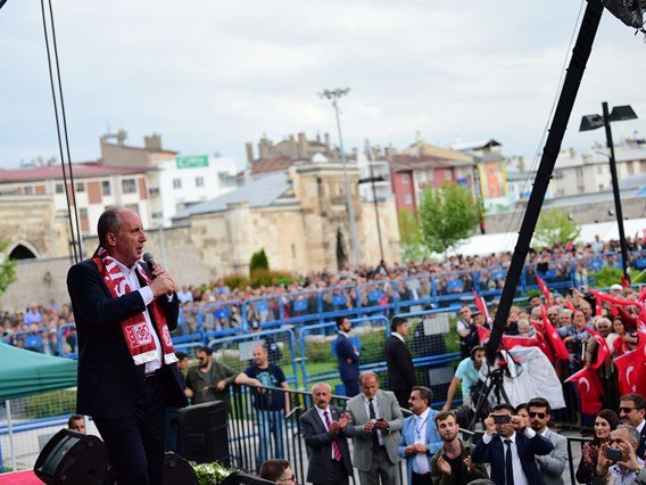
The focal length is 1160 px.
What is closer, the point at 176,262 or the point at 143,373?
the point at 143,373

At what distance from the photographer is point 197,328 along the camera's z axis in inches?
1080

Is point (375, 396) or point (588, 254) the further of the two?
point (588, 254)

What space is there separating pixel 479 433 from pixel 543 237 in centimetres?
6751

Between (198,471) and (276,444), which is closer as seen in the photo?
(198,471)

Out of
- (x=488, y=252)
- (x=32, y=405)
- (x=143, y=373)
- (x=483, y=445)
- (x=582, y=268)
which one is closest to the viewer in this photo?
(x=143, y=373)

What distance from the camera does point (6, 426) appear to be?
736 inches

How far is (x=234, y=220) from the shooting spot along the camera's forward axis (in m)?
78.1

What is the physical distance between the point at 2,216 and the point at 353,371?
194ft

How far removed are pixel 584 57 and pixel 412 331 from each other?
37.6 feet

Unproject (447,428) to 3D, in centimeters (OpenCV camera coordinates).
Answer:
(103, 153, 957)

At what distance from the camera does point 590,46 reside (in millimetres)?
8506

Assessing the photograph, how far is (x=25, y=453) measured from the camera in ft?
57.5

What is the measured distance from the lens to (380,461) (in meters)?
11.4

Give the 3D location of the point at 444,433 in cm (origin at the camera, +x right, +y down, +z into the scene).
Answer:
(100, 157, 960)

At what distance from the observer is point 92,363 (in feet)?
18.3

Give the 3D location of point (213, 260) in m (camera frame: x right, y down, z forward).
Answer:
(-7.40, 1.19, 78.41)

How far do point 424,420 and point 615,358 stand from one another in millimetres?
3628

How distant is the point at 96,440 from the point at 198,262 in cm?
7208

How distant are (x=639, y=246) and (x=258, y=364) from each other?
2040 cm

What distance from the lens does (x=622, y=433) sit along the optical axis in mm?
7627

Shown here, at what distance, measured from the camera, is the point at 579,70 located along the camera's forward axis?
341 inches

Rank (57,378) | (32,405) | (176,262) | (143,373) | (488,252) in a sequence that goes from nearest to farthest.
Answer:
(143,373) < (57,378) < (32,405) < (488,252) < (176,262)
